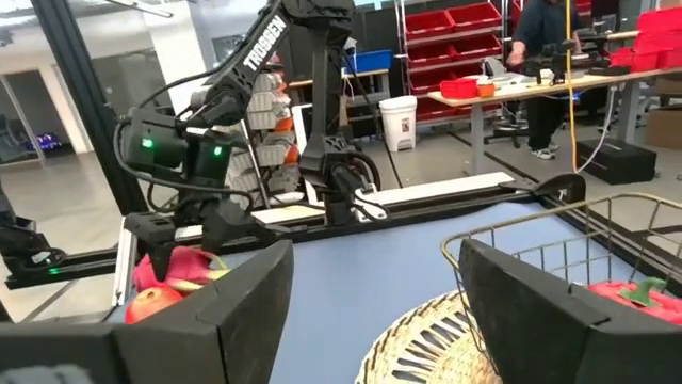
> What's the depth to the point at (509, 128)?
3.578 metres.
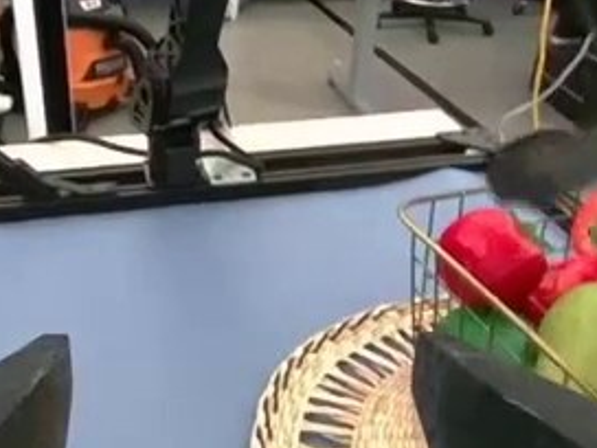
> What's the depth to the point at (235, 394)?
0.506 metres.
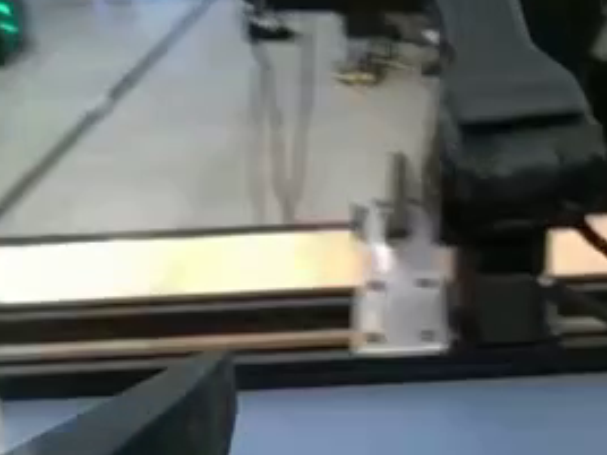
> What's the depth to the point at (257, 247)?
0.541 metres.
